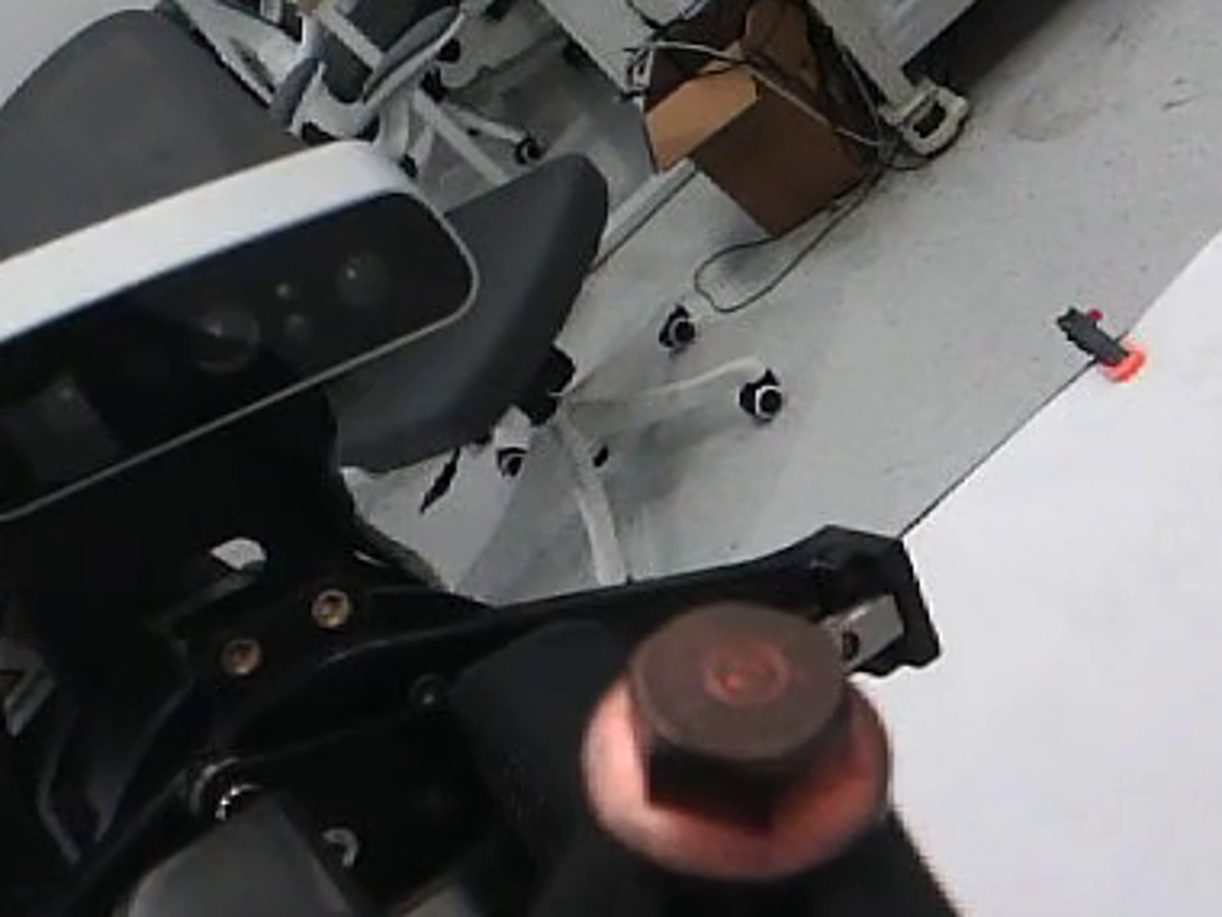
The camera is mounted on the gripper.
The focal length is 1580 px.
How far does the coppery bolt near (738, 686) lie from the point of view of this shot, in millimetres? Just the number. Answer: 103
